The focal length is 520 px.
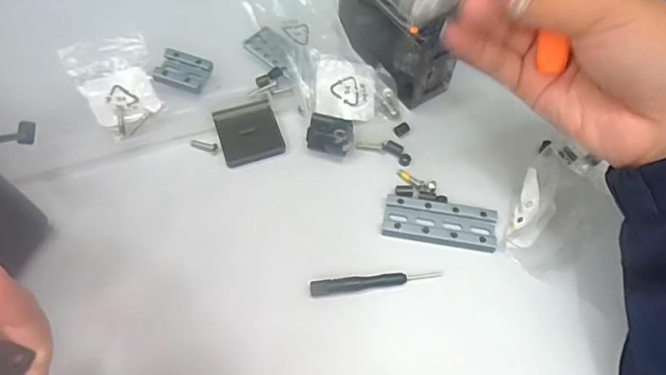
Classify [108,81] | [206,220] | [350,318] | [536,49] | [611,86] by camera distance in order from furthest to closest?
[108,81]
[206,220]
[350,318]
[536,49]
[611,86]

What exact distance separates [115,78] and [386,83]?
0.18m

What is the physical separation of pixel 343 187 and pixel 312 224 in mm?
32

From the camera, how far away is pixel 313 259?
0.29 metres

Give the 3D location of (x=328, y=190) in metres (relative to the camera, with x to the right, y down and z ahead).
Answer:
(-0.003, 0.002, 0.315)

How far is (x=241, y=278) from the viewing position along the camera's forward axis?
0.28 m

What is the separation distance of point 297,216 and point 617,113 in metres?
0.17

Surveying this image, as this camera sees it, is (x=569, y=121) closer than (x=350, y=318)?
Yes

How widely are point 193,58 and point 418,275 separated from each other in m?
0.20

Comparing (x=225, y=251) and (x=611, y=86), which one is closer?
(x=611, y=86)

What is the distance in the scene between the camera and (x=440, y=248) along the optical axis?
29.5 centimetres

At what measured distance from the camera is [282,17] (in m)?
0.36

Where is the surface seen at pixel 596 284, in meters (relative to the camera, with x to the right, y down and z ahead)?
(0.144, 0.053, 0.282)

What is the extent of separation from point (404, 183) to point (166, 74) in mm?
170

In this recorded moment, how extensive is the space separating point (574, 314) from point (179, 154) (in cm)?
24.5

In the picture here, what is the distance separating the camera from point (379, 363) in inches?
10.42

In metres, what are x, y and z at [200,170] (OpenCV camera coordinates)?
(-0.081, -0.010, 0.317)

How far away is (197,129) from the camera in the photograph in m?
0.33

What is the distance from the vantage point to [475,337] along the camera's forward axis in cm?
27.2

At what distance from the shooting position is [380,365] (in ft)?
0.87

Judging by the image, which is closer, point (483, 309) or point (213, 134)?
point (483, 309)

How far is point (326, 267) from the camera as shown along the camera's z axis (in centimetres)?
28.7

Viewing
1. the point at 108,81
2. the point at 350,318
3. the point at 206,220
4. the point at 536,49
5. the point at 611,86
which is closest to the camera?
the point at 611,86
